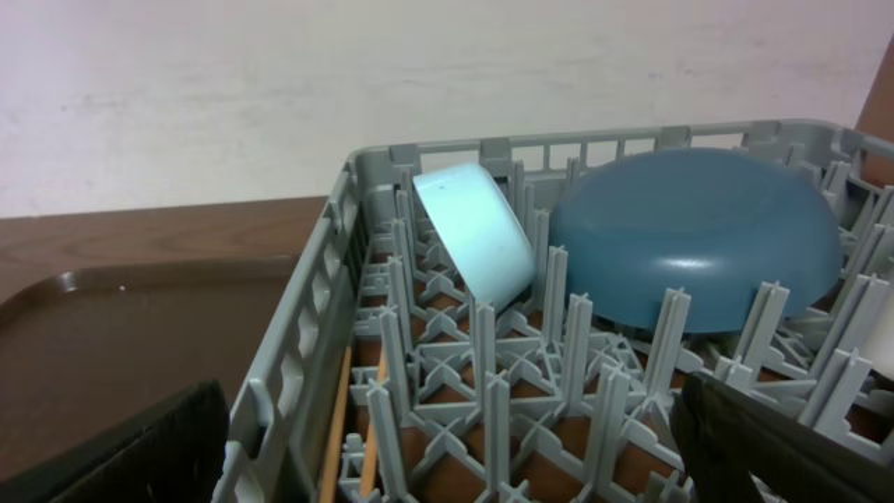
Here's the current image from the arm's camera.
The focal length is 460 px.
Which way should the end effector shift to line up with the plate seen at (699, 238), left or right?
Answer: Confirmed: right.
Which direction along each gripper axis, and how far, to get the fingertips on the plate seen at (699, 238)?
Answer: The gripper should go 15.6 cm to the right, 3.7 cm down and 18.4 cm forward.
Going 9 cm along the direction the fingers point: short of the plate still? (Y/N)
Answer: Y
